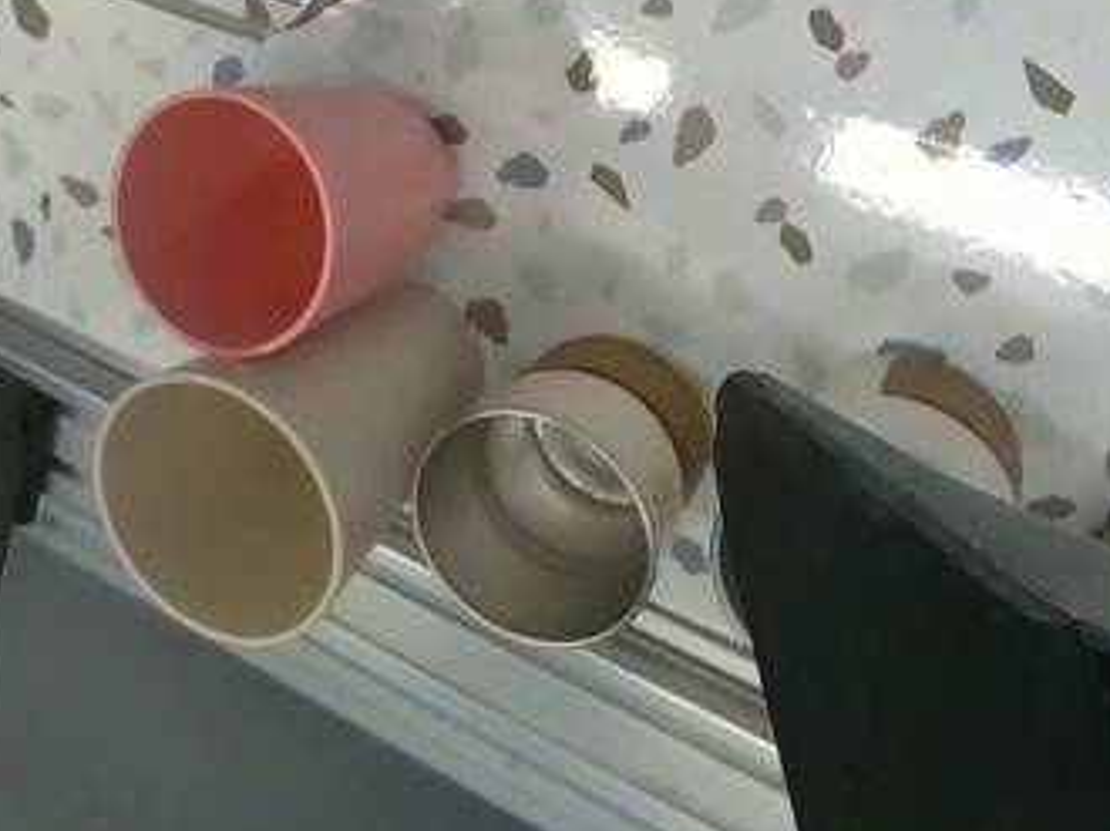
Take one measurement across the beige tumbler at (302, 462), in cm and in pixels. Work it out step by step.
True size ~ 6.7 cm
Edge pixels: (263, 357), (346, 581)
Size in pixels = sqrt((346 - 263)**2 + (581 - 357)**2) = 239 px
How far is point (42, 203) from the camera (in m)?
0.559
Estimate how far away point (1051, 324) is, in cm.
38.1
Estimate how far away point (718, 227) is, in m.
0.421
